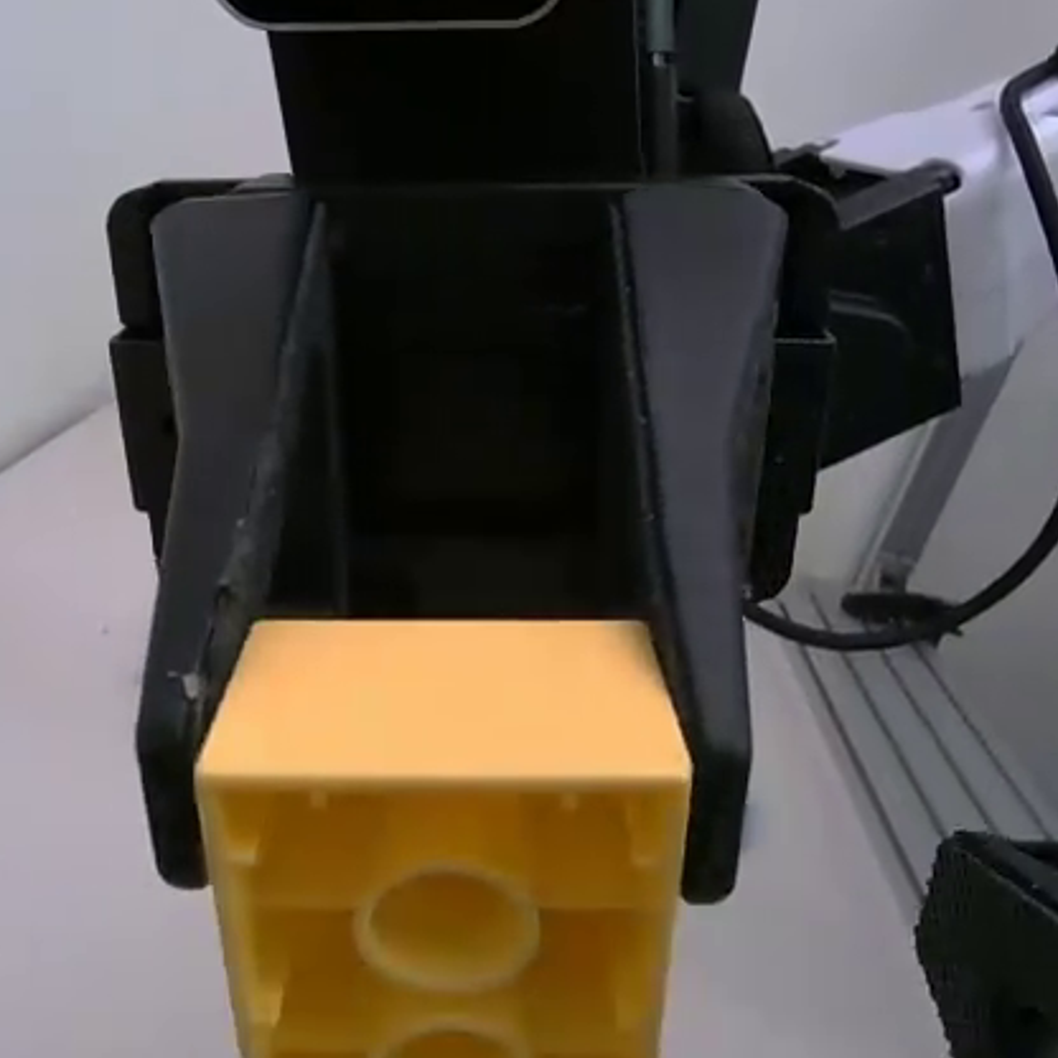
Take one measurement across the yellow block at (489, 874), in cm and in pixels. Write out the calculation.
Physical size ≈ 3.0 cm
Edges: (209, 874), (680, 874)
Size in the image = 680 - 209 = 471 px
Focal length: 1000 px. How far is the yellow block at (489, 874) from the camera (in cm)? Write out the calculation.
Depth = focal length * physical size / size in the image = 1000 * 3.0 / 471 = 6.4 cm
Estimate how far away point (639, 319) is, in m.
0.100
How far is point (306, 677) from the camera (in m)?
0.069
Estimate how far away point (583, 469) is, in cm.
14.3
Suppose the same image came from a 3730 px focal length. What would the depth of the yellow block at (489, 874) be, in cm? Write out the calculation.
Depth = focal length * physical size / size in the image = 3730 * 3.0 / 471 = 23.8 cm
